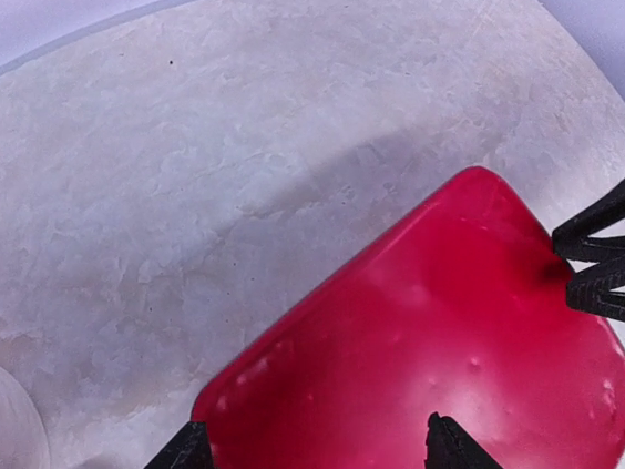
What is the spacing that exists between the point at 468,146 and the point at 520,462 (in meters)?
0.22

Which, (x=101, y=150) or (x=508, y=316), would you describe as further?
(x=101, y=150)

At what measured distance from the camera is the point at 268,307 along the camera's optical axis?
0.21 m

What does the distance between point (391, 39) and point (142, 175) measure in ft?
0.76

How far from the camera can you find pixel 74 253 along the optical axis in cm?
19.8

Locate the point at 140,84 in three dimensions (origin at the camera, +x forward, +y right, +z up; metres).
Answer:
(0.247, -0.122, 0.107)

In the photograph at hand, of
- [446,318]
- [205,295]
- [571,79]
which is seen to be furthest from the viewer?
[571,79]

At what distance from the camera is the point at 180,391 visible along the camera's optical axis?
183mm

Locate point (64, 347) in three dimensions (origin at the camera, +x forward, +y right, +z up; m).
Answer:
(0.178, -0.135, -0.061)

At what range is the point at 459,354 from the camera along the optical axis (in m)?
0.15

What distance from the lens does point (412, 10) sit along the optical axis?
331 mm

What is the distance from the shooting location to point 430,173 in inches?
10.20

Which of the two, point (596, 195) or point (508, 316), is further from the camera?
point (596, 195)

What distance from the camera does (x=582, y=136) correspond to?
31.6cm

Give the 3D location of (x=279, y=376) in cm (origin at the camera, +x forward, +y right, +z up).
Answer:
(13.2, -1.2, -5.0)

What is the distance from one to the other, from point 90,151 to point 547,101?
0.40 m

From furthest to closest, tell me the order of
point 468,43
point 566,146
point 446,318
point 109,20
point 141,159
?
1. point 468,43
2. point 566,146
3. point 109,20
4. point 141,159
5. point 446,318

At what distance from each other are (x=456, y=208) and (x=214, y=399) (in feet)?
0.42

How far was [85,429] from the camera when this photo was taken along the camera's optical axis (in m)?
0.17

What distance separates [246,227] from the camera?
8.73 inches

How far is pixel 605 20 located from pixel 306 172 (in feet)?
1.73

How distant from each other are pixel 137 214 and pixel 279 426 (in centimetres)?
14.8

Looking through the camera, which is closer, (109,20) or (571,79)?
(109,20)
